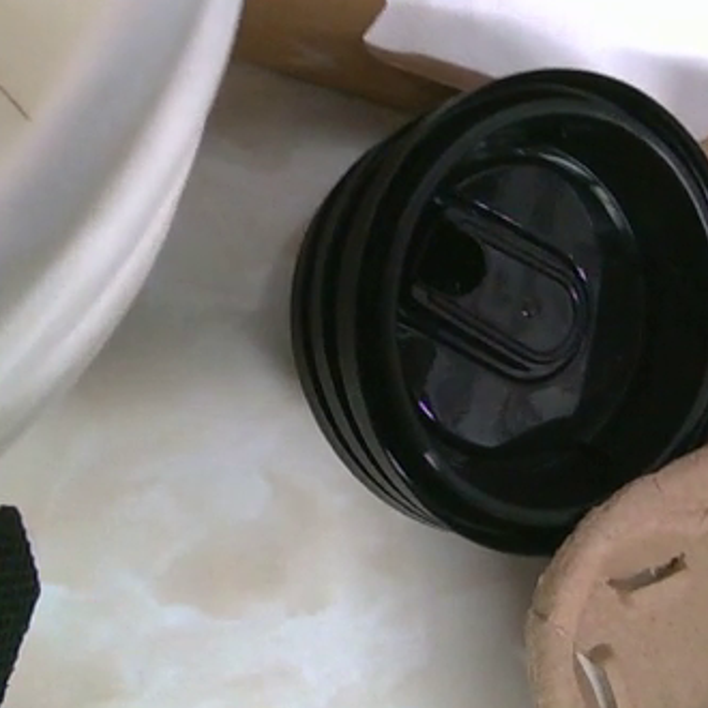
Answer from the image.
From the camera's view, which side of the black lid should you push, left or right, to slide it toward the brown cardboard cup carrier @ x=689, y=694?
(A) left
(B) right

A

With the origin at the black lid and x increasing to the right in the image, is the brown cardboard cup carrier's x coordinate negative or positive?
(A) negative
(B) positive

B

